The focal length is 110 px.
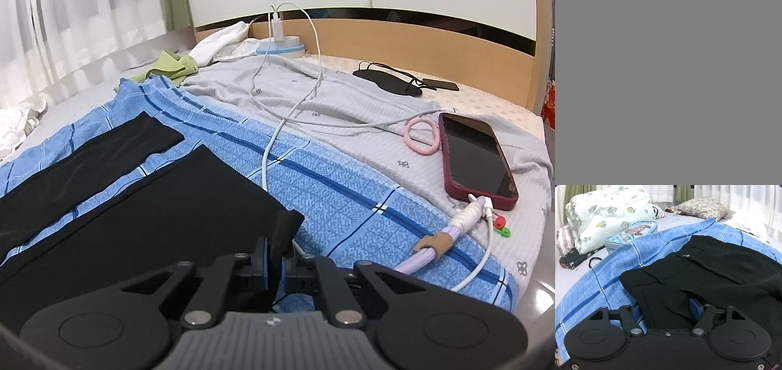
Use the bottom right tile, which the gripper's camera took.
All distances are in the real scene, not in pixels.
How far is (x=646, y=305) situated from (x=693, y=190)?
1779 millimetres

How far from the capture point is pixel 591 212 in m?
0.28

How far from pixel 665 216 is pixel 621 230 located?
0.62m

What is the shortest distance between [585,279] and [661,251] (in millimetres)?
196

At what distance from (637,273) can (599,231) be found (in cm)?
26.9

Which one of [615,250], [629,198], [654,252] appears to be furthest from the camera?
[629,198]

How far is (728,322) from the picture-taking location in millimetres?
60

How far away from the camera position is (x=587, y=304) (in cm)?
13.8

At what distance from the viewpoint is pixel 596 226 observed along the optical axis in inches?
11.54

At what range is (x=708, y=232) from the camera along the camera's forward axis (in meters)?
0.45

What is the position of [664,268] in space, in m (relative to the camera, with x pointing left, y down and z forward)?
(0.008, -0.011, 0.203)

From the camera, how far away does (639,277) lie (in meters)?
0.18

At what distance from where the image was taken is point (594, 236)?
286mm

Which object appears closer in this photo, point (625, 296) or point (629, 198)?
point (625, 296)

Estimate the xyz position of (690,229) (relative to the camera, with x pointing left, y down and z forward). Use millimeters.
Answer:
(-95, -191, 422)

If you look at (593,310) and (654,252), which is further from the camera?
(654,252)

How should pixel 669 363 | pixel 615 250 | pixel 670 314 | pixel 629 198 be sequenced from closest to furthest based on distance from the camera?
pixel 669 363
pixel 670 314
pixel 615 250
pixel 629 198

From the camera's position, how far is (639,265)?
0.24 m

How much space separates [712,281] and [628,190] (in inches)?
23.38

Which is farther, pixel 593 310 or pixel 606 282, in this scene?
pixel 606 282

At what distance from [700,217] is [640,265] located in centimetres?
84.6

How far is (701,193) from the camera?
1200mm

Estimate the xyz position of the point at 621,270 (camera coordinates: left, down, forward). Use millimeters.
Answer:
(98, -7, 205)
